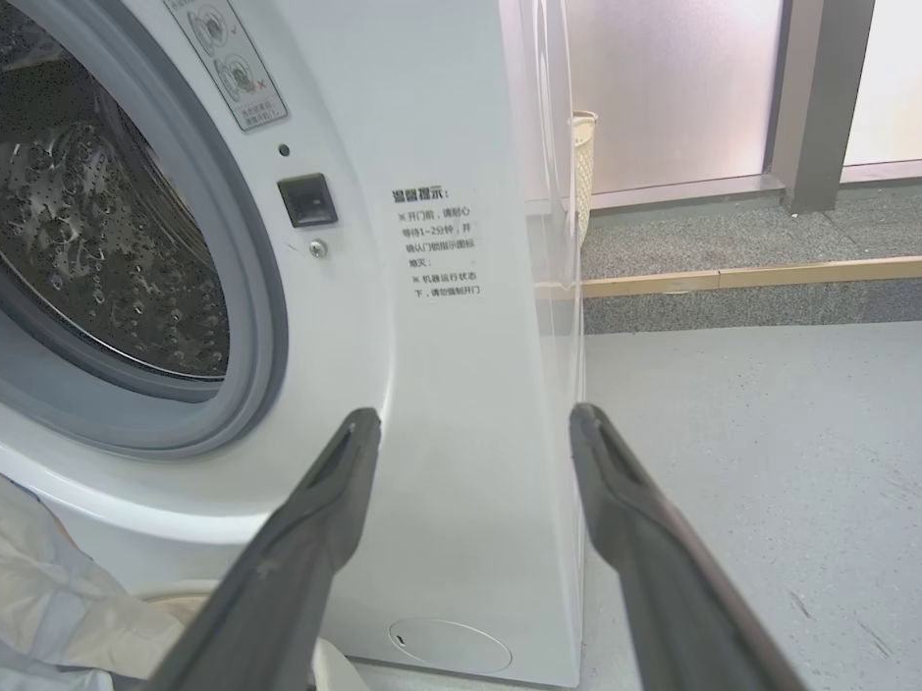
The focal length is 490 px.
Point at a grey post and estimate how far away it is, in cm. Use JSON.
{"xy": [828, 26], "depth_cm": 79.5}
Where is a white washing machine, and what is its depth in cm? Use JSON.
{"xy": [261, 129], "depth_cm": 20.4}
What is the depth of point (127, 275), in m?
0.593
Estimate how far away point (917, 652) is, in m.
0.436
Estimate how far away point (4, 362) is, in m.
0.363
